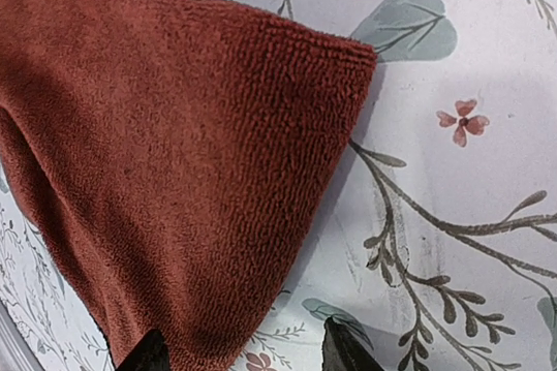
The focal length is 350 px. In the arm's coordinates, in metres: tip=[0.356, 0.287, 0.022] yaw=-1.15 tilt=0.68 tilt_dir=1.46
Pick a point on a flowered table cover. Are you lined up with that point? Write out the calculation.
Flowered table cover: pixel (436, 249)
Going straight down, the gripper lands at: (273, 321)
Offset right in the image ~ 0.046 m
Offset up in the image ~ 0.032 m
Image right, in the arm's axes = (cos(yaw), sin(yaw)) = (cos(-1.15), sin(-1.15)) = (0.408, -0.913)
Image up, in the arm's axes = (-sin(yaw), cos(yaw)) = (0.913, 0.408)
Move = offset right * image right + offset up * image up = 0.046 * (0.408, -0.913) + 0.032 * (0.913, 0.408) = (0.048, -0.029) m
Goal = tip + move = (0.356, 0.287) + (0.048, -0.029) = (0.404, 0.258) m
Distance to move = sqrt(0.048**2 + (-0.029)**2) = 0.056 m
Lined up (within 0.02 m)? 0.056 >= 0.02, so no
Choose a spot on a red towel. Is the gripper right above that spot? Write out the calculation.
Red towel: pixel (169, 124)
Going straight down, the gripper lands at: (273, 321)
Offset right in the image ~ -0.026 m
Offset up in the image ~ 0.063 m
Image right, in the arm's axes = (cos(yaw), sin(yaw)) = (cos(-1.15), sin(-1.15)) = (0.408, -0.913)
Image up, in the arm's axes = (-sin(yaw), cos(yaw)) = (0.913, 0.408)
Move = offset right * image right + offset up * image up = -0.026 * (0.408, -0.913) + 0.063 * (0.913, 0.408) = (0.047, 0.049) m
Goal = tip + move = (0.356, 0.287) + (0.047, 0.049) = (0.403, 0.336) m
Distance to move = sqrt(0.047**2 + 0.049**2) = 0.068 m
Lined up (within 0.02 m)? 0.068 >= 0.02, so no
